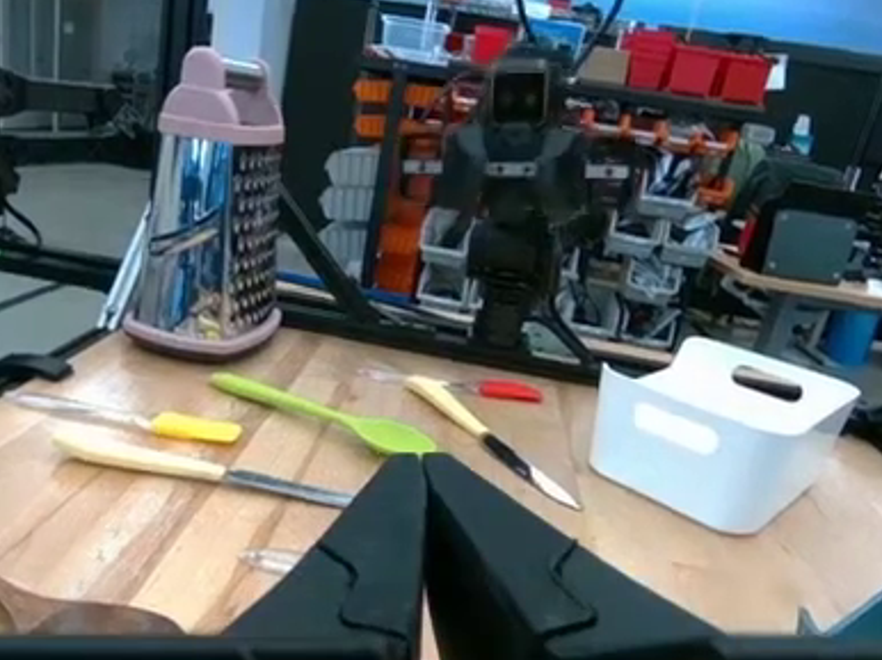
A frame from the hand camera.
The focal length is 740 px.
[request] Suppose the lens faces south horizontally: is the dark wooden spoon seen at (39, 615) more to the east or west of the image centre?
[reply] East
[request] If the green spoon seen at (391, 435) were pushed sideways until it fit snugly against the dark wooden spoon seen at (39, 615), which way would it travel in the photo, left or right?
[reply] Left
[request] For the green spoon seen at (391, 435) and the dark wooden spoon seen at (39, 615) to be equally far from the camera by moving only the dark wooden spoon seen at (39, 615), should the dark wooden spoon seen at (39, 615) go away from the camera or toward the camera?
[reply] Away from the camera
